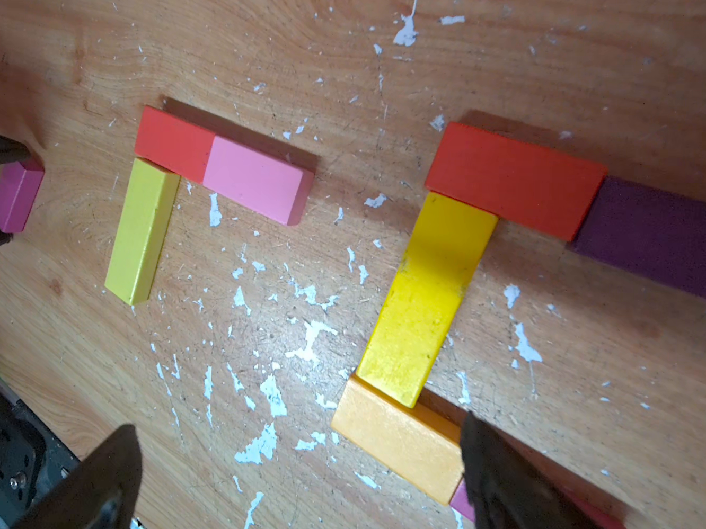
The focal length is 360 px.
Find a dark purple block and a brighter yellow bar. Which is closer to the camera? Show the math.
Dark purple block: at (689, 247), depth ≈ 12.3 cm
Brighter yellow bar: at (425, 303), depth ≈ 16.0 cm
Depths: 12.3 < 16.0
Closer to the camera: dark purple block
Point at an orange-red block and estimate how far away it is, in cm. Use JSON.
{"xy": [514, 181], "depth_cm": 14.4}
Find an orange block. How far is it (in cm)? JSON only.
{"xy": [394, 445], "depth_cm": 16.8}
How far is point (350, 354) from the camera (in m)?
0.192
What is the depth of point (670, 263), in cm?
12.5
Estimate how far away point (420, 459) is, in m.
0.164
